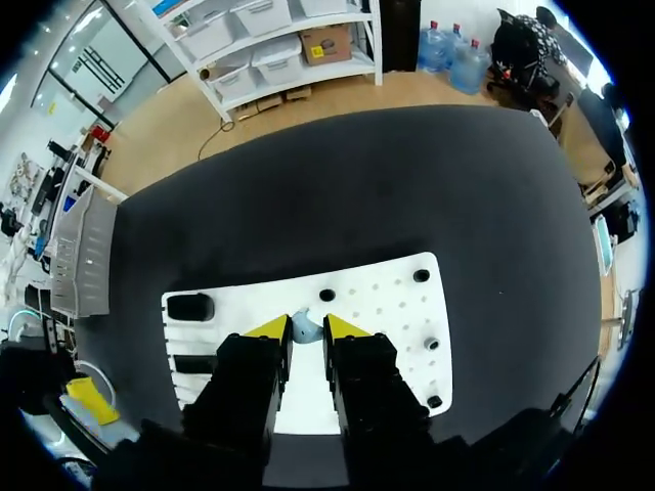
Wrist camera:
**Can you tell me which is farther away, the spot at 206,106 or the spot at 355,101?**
The spot at 206,106.

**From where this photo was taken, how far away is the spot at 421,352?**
14.8 cm.

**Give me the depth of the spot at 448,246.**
17.4 cm.

